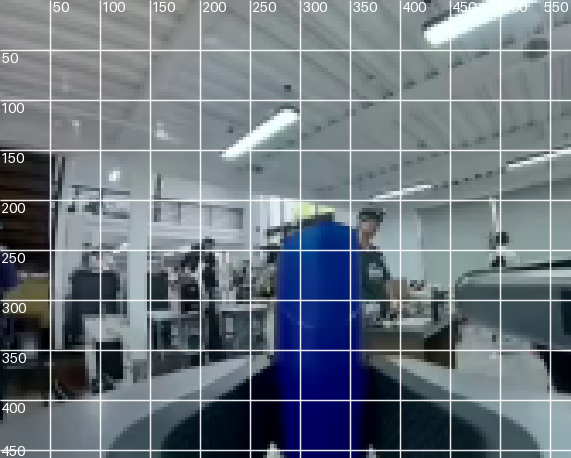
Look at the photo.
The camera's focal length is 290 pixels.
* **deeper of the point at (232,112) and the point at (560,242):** the point at (560,242)
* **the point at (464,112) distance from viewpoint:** 288cm
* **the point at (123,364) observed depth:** 272cm
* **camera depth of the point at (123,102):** 262cm
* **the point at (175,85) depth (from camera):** 245cm
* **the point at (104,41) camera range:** 179cm
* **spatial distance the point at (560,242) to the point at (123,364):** 656cm
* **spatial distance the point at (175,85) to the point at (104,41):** 75cm
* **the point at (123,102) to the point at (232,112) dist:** 112cm
